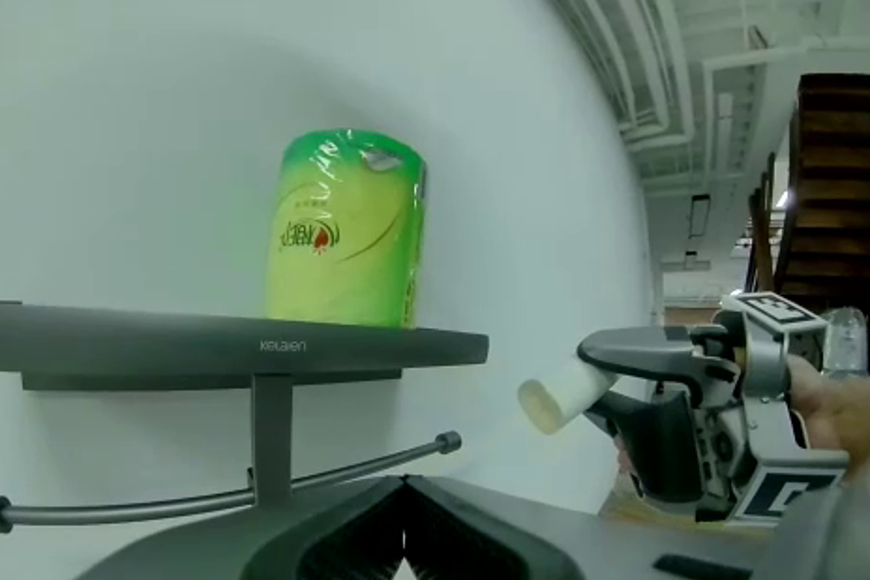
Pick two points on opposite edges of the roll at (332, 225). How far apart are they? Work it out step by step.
True size ≈ 7.9 cm
Edge pixels: (272, 220), (422, 233)
Apparent size = √((422 − 272)² + (233 − 220)²) = 151 px
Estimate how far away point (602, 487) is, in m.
1.105
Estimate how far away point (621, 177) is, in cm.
117.4
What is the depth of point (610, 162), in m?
0.982
